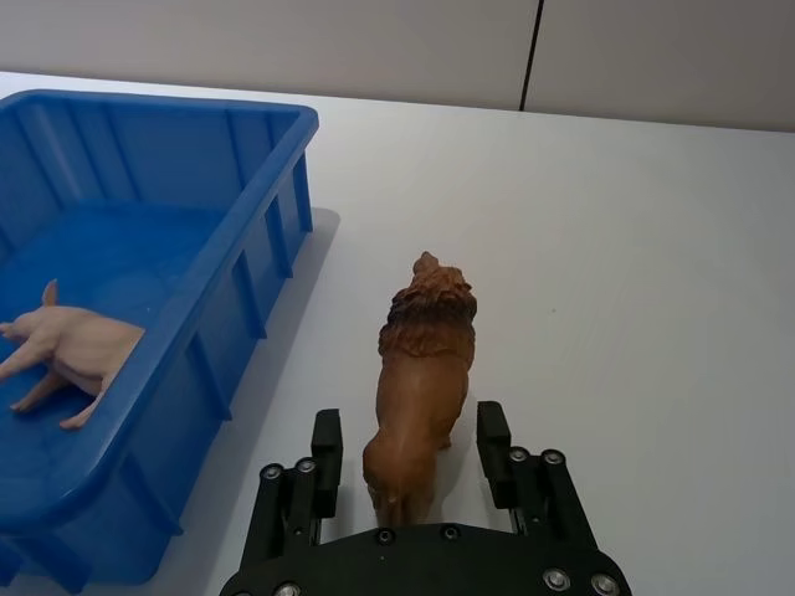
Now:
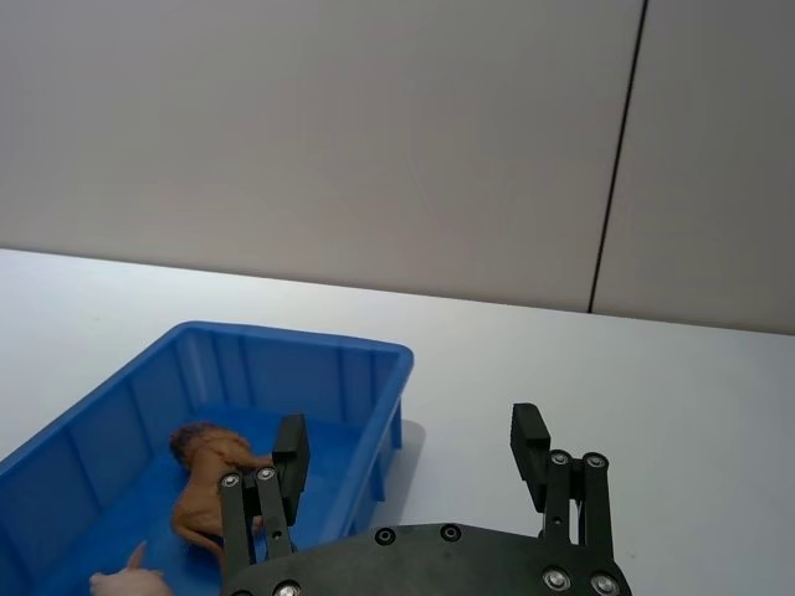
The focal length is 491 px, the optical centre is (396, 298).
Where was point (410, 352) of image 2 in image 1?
[313, 111]
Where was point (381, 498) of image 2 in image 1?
[290, 275]
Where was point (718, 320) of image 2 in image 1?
[650, 116]
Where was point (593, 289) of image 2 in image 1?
[525, 87]
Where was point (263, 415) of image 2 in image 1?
[151, 208]
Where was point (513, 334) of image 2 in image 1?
[438, 130]
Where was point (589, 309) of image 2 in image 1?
[520, 107]
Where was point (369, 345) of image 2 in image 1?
[264, 107]
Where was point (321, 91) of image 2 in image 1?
out of view
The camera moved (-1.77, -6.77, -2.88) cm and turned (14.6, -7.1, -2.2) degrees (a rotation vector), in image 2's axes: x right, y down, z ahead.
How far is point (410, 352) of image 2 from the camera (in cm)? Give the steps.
Match in image 1: (313, 111)
Lens distortion: small
With the camera's turn undone = (313, 111) rotated by (-14.6, 7.1, 2.2) degrees = (382, 244)
Parallax in y = 244 - 352 = -108 px
Pixels from centre = 244 - 298 = -54 px
Depth = (focal length * move down - pixels from centre * move ahead) / parallax = (491 * (-6.77) - (-54) * (-2.88)) / (-108) = (-3324.07 - 155.52) / (-108) = -3479.59 / (-108) = 32.2 cm
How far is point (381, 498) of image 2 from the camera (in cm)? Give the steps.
Match in image 1: (290, 275)
Lens distortion: small
With the camera's turn undone = (290, 275) rotated by (-14.6, 7.1, 2.2) degrees = (350, 398)
Parallax in y = 398 - 498 = -100 px
Pixels from centre = 398 - 298 = 100 px
Depth = (focal length * move down - pixels from centre * move ahead) / parallax = (491 * (-6.77) - 100 * (-2.88)) / (-100) = (-3324.07 - (-288)) / (-100) = -3036.07 / (-100) = 30.4 cm
